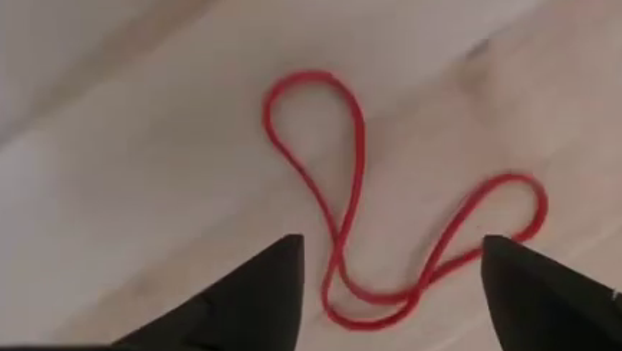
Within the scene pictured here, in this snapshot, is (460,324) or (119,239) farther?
(460,324)

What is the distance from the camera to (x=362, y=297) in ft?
0.496

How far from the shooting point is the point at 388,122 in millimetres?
131

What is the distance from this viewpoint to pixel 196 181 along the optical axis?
0.127 metres

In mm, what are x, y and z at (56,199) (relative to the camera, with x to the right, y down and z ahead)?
(-63, 6, 122)

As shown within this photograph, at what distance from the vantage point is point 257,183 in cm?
13.1

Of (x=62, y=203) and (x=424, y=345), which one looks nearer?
(x=62, y=203)

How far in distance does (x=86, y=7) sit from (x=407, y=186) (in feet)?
0.308

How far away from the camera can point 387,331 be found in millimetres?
159

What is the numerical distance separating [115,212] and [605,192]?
0.157 meters

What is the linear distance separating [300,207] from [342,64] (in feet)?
0.139

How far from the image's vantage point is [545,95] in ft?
0.447

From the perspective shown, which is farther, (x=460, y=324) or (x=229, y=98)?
(x=460, y=324)

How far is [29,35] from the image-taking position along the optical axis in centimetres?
10.8

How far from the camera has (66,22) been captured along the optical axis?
108 mm

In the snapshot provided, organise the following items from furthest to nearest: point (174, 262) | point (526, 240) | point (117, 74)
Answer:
1. point (526, 240)
2. point (174, 262)
3. point (117, 74)

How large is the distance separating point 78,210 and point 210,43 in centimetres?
5.5

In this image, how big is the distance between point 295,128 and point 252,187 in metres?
0.020

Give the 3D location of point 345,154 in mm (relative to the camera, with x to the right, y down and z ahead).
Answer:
(10, -6, 132)

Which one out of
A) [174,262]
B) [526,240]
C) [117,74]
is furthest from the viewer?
[526,240]

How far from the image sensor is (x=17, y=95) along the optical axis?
112mm

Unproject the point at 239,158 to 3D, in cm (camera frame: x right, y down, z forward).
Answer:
(-1.9, -0.4, 12.7)

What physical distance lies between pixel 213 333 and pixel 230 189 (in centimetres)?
6.8
